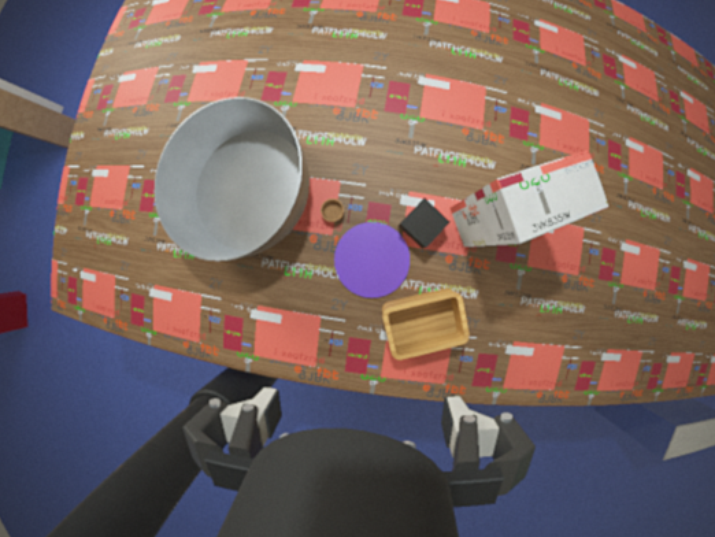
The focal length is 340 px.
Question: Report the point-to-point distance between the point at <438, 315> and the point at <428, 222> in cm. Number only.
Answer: 13.0

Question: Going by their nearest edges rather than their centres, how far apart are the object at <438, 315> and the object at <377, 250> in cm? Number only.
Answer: 1.0

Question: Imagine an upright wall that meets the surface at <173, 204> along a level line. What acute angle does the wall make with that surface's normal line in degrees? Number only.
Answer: 85

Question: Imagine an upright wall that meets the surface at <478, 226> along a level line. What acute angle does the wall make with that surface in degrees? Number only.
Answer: 0

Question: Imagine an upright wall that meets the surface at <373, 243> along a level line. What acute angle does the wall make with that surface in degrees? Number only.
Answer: 90

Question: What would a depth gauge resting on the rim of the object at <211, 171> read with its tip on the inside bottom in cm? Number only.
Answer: 9.2

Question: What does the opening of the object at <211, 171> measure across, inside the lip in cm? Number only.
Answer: 19.4

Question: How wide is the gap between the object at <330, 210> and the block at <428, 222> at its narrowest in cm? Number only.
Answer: 7.3

